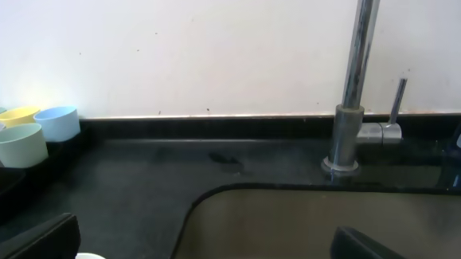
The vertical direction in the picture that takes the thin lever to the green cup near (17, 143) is down.
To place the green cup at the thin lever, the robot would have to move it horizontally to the right in the image.
